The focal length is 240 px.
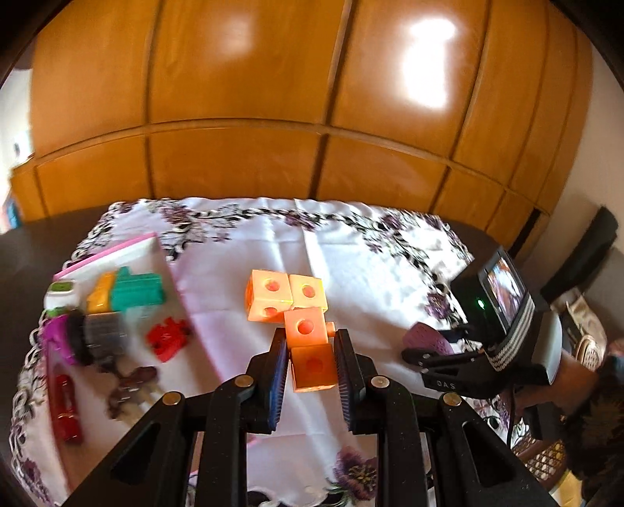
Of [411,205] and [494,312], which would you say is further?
[411,205]

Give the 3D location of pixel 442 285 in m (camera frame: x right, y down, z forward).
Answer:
(0.229, 0.022, 0.373)

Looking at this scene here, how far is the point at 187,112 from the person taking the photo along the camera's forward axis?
1.137 feet

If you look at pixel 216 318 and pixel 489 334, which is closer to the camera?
pixel 489 334

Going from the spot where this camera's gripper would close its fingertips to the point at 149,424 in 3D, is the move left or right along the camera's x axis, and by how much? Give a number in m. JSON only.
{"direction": "left", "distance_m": 0.048}

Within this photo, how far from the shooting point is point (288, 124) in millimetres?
424

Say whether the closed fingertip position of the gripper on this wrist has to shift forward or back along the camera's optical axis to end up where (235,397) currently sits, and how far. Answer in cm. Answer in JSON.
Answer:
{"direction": "back", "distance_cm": 6.4}

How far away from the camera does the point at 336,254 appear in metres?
0.38

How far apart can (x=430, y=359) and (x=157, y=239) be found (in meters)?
0.36

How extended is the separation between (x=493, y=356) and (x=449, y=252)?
1.276 ft

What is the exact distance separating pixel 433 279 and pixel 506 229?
0.86 meters

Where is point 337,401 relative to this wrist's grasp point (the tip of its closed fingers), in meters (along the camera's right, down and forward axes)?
(0.026, 0.087, 0.073)

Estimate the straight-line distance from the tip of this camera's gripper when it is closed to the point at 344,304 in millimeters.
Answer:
179

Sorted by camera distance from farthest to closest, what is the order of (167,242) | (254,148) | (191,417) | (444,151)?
(444,151)
(254,148)
(167,242)
(191,417)

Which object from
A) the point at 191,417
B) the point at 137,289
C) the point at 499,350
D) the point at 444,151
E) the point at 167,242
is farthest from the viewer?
the point at 444,151

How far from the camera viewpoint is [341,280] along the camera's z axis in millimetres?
336

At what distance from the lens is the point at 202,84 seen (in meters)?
0.32

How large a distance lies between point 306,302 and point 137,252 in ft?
0.97

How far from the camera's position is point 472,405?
208mm

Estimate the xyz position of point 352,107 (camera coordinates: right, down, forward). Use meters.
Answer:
(0.091, -0.353, 0.419)

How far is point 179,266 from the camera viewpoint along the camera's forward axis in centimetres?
29.3

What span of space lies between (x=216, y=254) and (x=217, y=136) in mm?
267

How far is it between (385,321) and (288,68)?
18.81 inches

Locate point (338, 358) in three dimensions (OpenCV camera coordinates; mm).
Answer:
(12, 36, 97)

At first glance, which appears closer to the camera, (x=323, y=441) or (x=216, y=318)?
(x=323, y=441)

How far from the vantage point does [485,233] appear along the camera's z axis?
63.6cm

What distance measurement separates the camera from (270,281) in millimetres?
121
